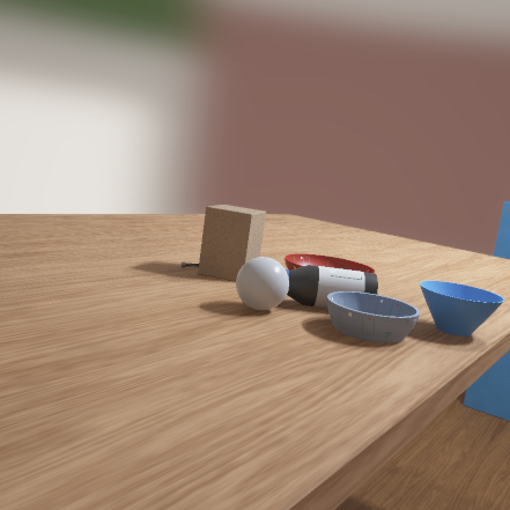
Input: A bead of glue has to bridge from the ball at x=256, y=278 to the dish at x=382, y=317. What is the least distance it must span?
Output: 0.04 m
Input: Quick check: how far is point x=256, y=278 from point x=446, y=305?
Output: 0.20 m
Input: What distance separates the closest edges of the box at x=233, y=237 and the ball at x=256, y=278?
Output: 0.09 m
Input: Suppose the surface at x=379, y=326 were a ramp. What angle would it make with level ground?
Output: 71°
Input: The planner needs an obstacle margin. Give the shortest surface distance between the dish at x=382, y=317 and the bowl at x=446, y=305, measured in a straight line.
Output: 0.03 m
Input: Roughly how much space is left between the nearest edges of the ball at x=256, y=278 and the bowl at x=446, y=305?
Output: 0.15 m
